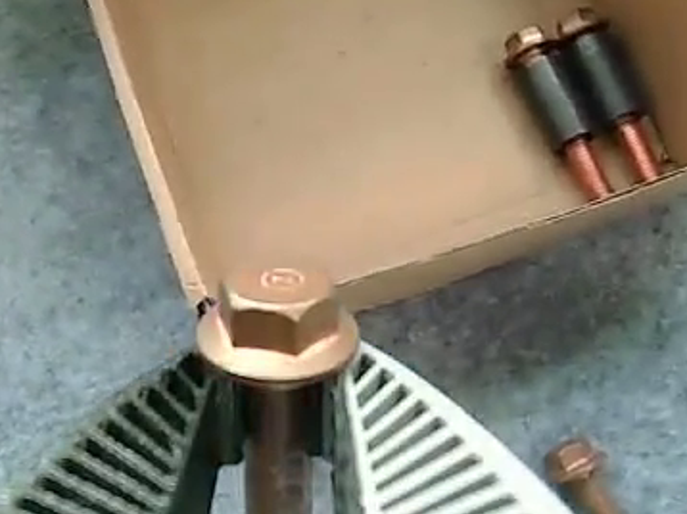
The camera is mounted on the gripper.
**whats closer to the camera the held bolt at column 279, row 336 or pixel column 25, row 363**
the held bolt at column 279, row 336

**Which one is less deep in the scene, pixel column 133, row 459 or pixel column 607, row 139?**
pixel column 133, row 459

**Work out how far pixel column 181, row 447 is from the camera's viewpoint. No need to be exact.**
~4in

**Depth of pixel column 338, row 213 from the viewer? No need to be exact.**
~12in

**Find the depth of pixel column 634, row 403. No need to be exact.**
~12in

